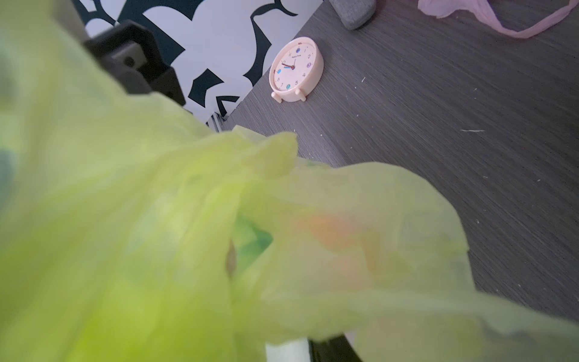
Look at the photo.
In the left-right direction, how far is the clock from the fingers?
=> Centering the tool tip on the clock calls for a sideways translation of 3.4 centimetres right.
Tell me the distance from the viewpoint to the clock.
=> The clock has a depth from the camera of 44.2 centimetres.
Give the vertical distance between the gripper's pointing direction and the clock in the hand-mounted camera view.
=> On the wrist cam picture, the clock is away from where the fingers aim, vertically, by 9.6 centimetres up.
